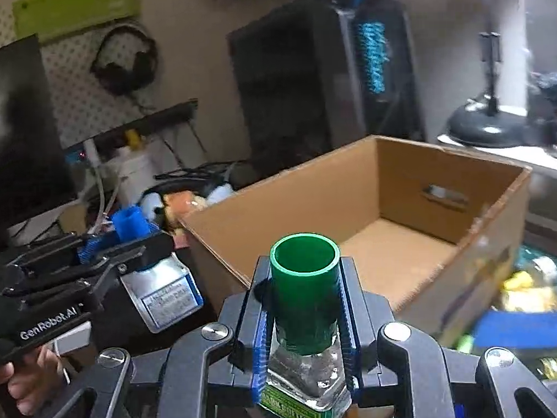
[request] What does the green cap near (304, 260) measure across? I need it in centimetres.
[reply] 2 centimetres.
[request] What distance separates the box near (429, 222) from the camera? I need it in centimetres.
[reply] 52 centimetres.
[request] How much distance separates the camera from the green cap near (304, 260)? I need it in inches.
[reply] 4 inches.
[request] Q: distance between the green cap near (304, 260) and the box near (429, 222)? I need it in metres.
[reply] 0.46 metres.
